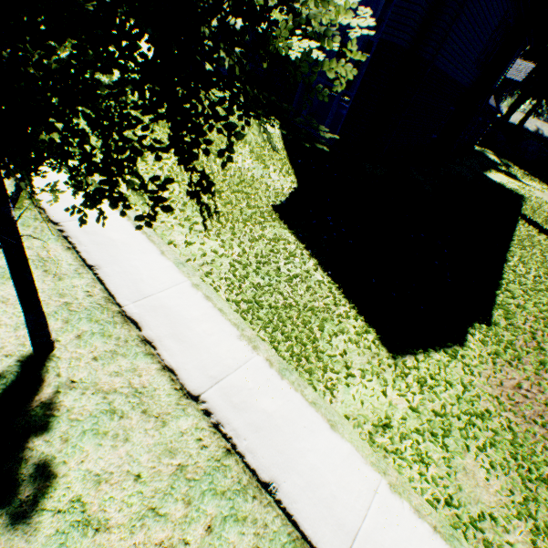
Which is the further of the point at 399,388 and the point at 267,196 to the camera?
the point at 267,196

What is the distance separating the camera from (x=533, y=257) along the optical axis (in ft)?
32.3

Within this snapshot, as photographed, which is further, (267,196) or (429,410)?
(267,196)

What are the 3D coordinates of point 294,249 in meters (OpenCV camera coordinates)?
(0.46, -0.57, 6.79)

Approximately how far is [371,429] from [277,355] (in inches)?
66.7

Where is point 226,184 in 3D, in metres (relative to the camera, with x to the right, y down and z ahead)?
(-1.32, -2.47, 8.13)

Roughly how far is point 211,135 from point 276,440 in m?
9.73

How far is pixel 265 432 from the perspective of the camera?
11.6 feet

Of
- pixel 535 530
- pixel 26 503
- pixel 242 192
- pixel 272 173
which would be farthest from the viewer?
pixel 272 173

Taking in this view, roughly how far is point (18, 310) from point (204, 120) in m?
3.74

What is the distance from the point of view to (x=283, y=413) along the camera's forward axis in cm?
380

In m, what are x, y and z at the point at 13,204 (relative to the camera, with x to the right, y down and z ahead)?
(-2.18, -0.58, 2.42)

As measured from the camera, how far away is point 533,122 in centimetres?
6498

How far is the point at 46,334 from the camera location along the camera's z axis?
128 inches

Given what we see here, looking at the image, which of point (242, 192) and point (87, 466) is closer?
point (87, 466)

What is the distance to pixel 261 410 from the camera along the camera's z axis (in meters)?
3.73

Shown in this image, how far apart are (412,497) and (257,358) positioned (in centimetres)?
255

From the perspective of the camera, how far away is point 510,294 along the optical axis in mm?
7412

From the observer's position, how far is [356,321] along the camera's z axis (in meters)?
5.72

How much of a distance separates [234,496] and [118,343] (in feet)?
7.57

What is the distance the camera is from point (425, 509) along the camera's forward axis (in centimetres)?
347

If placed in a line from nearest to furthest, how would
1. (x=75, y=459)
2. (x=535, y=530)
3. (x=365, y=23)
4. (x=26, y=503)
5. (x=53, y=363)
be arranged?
1. (x=365, y=23)
2. (x=26, y=503)
3. (x=75, y=459)
4. (x=53, y=363)
5. (x=535, y=530)

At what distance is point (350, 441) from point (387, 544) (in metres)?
1.03
